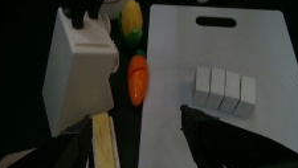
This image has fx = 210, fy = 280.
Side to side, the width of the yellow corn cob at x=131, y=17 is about 0.042 m.
